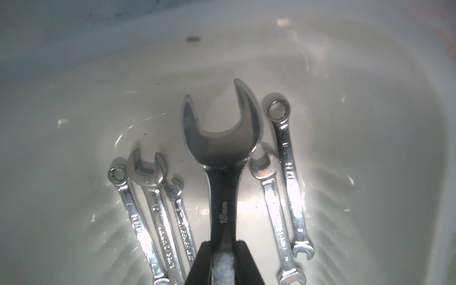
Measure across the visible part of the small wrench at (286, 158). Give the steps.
Real size ≈ 11.6 cm
Opposite edges: (276, 98), (302, 252)
Apparent size = √((302 - 276)² + (252 - 98)²) = 156 px
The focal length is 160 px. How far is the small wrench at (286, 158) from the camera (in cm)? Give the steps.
Depth = focal length × real size / apparent size = 160 × 11.6 / 156 = 11.9 cm
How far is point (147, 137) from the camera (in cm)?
10.6
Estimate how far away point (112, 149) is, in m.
0.11
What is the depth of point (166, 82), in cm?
9.5
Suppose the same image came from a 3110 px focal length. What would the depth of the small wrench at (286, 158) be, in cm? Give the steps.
Depth = focal length × real size / apparent size = 3110 × 11.6 / 156 = 231.3 cm
